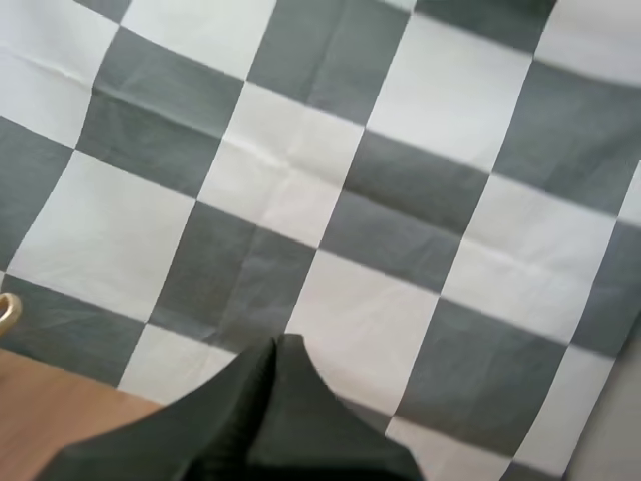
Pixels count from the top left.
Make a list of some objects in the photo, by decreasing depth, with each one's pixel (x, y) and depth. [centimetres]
- checkered cloth: [443, 197]; 45.8 cm
- gold metal ring: [10, 304]; 35.1 cm

